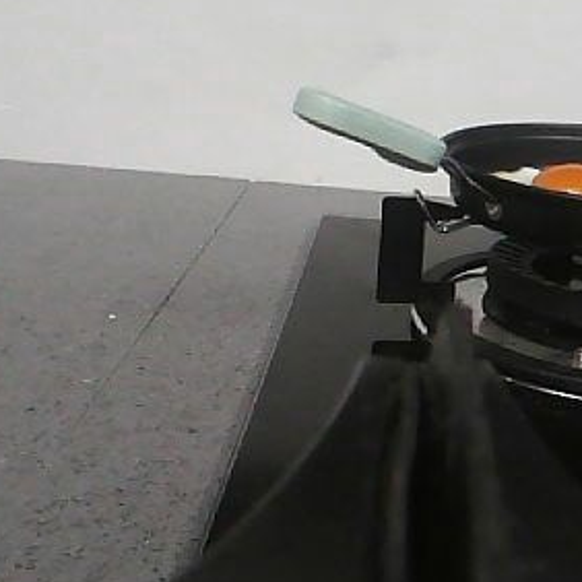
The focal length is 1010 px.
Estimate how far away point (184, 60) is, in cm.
72.6
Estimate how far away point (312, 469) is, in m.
0.095
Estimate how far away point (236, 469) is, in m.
0.341
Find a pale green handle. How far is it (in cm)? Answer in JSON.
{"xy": [366, 122], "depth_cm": 37.8}
